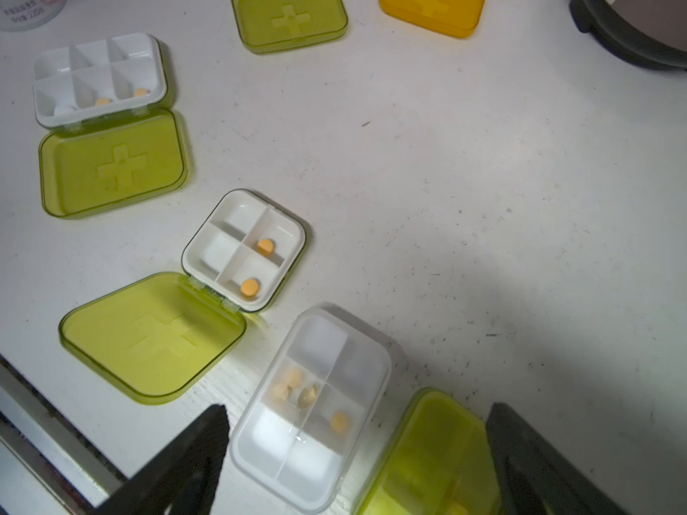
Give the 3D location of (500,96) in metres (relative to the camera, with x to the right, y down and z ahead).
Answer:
(0.146, -0.139, 0.257)

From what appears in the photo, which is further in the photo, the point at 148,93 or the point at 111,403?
the point at 148,93

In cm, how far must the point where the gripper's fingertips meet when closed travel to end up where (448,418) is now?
10.8

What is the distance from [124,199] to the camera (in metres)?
0.22

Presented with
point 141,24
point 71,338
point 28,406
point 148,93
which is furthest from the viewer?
point 141,24

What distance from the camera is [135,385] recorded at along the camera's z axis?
0.14 meters

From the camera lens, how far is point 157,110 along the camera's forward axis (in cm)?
24.0

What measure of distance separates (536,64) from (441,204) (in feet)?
0.57

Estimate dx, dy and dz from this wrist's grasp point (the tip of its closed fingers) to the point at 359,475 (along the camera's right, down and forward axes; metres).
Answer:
(0.005, 0.080, 0.090)

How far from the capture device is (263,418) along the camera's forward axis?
176 millimetres

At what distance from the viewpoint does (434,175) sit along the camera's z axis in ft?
0.78

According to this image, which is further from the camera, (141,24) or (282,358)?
(141,24)

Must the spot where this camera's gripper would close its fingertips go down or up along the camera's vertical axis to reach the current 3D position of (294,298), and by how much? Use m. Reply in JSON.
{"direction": "up", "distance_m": 0.022}

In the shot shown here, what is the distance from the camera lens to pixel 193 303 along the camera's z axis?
0.648 feet

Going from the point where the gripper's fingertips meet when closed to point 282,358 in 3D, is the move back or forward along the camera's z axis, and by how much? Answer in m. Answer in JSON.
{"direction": "forward", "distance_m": 0.088}

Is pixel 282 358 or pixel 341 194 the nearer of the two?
pixel 282 358

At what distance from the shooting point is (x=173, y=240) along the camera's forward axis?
223 mm

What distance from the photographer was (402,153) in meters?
0.24

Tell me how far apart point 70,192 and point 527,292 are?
0.35 meters

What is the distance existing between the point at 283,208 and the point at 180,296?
91mm

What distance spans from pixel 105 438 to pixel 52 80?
0.24m

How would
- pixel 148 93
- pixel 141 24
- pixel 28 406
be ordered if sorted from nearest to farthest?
pixel 28 406 → pixel 148 93 → pixel 141 24

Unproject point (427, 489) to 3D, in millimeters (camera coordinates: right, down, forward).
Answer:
(48, 124, 164)

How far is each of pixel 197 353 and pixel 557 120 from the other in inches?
13.17

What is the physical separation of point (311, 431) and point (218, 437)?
92mm

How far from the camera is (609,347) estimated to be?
20.4 cm

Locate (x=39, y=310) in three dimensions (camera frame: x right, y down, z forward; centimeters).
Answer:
(-20.7, 3.3, 20.9)
